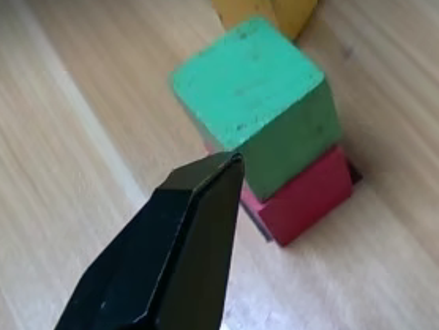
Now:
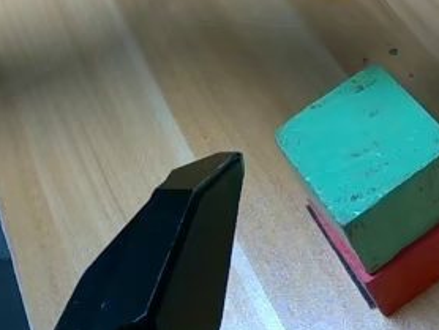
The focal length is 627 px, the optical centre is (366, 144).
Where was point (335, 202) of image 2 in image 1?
[223, 133]
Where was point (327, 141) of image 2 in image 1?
[215, 82]
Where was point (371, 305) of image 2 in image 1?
[266, 235]
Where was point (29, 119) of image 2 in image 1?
out of view
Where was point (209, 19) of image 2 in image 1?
out of view
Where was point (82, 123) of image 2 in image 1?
out of view
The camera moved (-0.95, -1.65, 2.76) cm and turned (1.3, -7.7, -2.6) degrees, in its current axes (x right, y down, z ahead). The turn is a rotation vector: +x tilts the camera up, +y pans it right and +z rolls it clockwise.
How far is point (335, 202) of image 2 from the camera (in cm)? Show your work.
Same point in image 1: (223, 133)
Lens distortion: small
Corrected for the turn = (223, 133) rotated by (-1.3, 7.7, 2.6) degrees = (310, 143)
Disparity in y = 143 − 202 = -59 px
Pixels from centre = 143 − 144 = -1 px
Depth = (focal length × move down − pixels from centre × move ahead) / disparity = (627 × (-1.65) − (-1) × 2.76) / (-59) = (-1034.55 − (-2.76)) / (-59) = -1031.79 / (-59) = 17.5 cm
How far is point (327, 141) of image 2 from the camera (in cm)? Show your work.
Same point in image 1: (215, 82)
Lens distortion: small
Corrected for the turn = (215, 82) rotated by (-1.3, 7.7, 2.6) degrees = (305, 93)
Disparity in y = 93 − 141 = -48 px
Pixels from centre = 93 − 144 = -51 px
Depth = (focal length × move down − pixels from centre × move ahead) / disparity = (627 × (-1.65) − (-51) × 2.76) / (-48) = (-1034.55 − (-140.76)) / (-48) = -893.79 / (-48) = 18.6 cm
